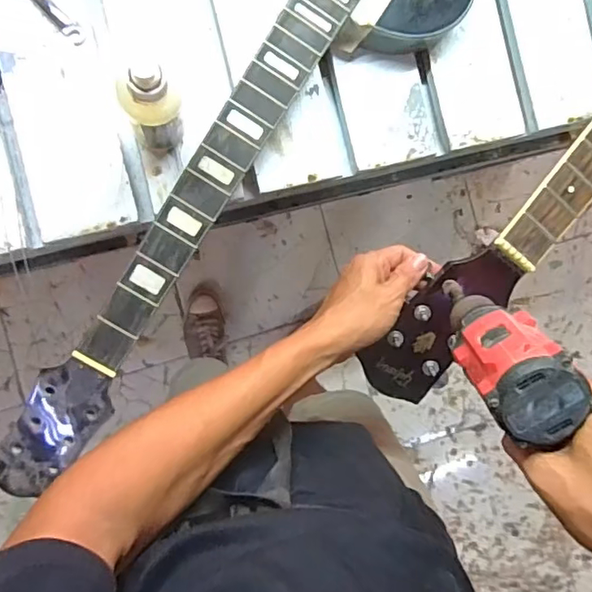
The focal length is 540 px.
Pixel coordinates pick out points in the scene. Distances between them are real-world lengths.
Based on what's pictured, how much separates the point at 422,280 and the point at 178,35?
342 mm

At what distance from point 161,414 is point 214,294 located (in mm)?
918

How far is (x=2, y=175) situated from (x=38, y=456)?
269 mm

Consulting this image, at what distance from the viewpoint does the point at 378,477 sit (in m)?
0.50

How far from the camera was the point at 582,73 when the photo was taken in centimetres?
57.0

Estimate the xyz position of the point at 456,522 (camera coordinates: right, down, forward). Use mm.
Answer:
(410, 572, 1474)

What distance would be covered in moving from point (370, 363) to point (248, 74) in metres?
0.30

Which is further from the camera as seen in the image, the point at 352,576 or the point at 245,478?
the point at 245,478

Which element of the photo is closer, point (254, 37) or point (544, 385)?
point (544, 385)

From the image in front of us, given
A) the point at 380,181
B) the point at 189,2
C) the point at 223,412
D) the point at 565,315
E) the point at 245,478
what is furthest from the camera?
the point at 565,315

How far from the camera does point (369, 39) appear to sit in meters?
0.52

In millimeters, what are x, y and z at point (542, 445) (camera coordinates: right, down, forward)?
(149, 88, 345)

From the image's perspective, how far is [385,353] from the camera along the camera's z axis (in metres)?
0.53

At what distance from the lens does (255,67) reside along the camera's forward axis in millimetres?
460

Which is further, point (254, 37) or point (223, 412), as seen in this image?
point (254, 37)

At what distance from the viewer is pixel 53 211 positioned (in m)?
0.48

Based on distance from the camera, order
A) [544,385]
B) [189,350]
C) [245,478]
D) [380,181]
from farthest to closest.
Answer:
[189,350] → [380,181] → [245,478] → [544,385]

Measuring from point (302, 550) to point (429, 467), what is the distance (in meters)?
1.17

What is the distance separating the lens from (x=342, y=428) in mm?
537

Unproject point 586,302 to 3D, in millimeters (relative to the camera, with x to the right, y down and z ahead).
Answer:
(776, 11, 1475)

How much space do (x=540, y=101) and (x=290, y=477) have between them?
0.46m

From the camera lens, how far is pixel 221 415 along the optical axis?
40.5 centimetres

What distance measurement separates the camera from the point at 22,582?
27.3cm
